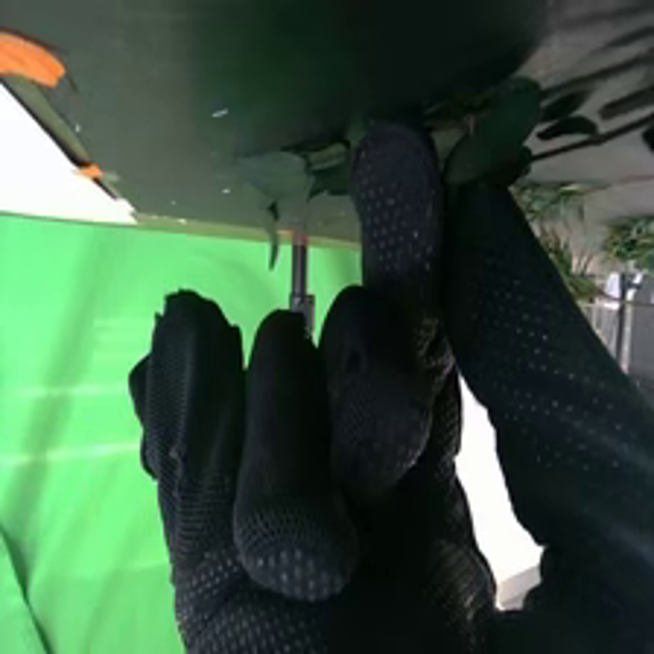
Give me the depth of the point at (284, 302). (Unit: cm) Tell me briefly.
Along the camera's viewing axis, the point at (284, 302) is 127.2 cm out.
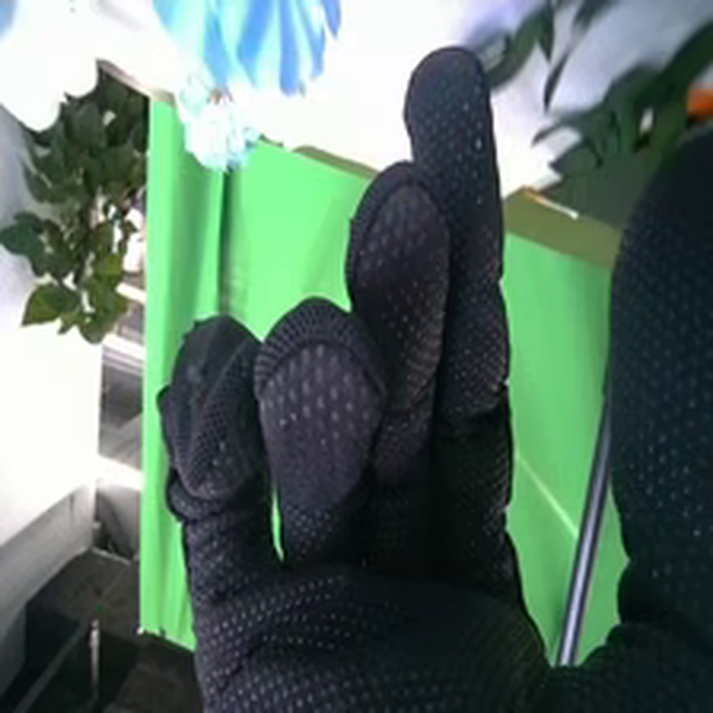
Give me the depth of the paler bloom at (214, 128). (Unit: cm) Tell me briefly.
Along the camera's viewing axis, the paler bloom at (214, 128) is 19.2 cm out.
